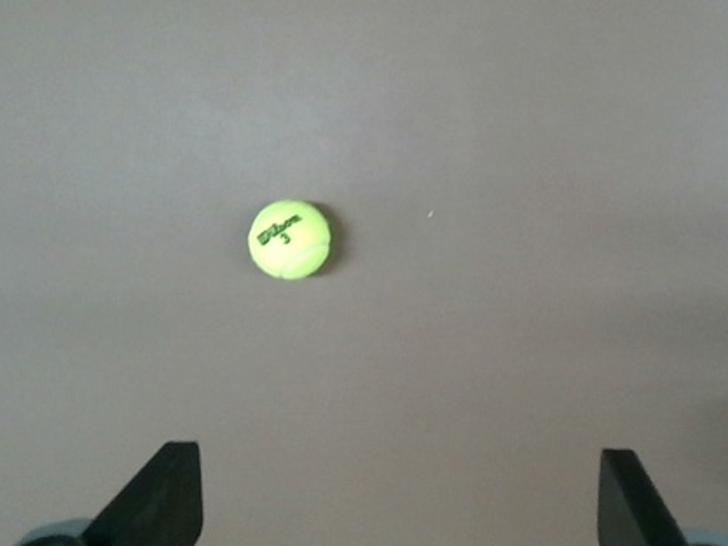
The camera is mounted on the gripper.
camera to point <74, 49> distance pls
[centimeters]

It's 65.4 centimeters away.

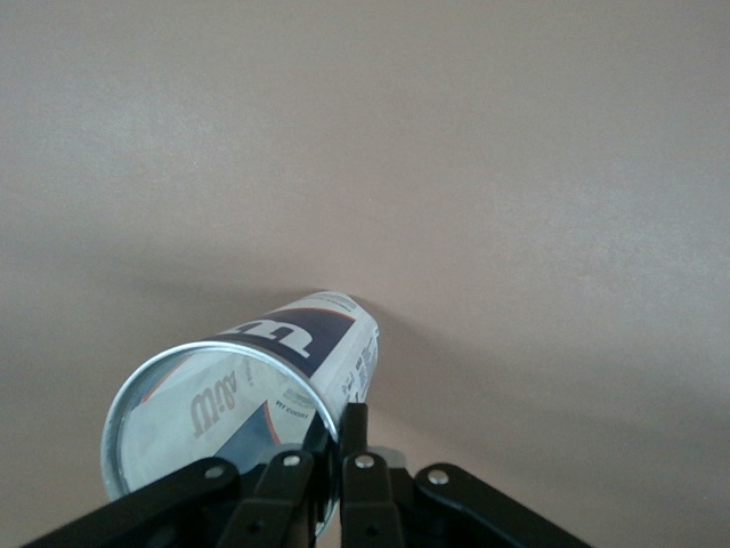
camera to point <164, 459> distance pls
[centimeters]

It's 16.1 centimeters away.

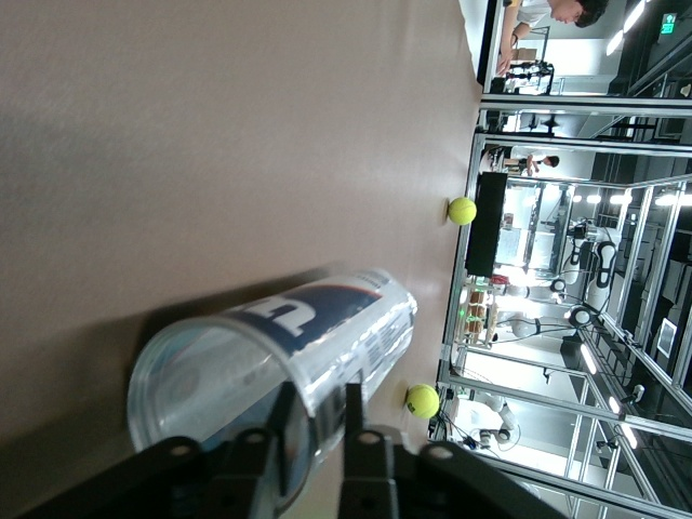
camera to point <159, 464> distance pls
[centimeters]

It's 10.6 centimeters away.

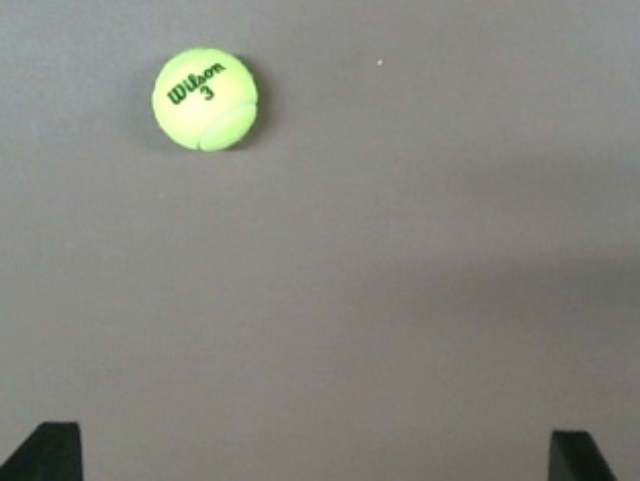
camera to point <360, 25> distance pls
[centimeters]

It's 55.4 centimeters away.

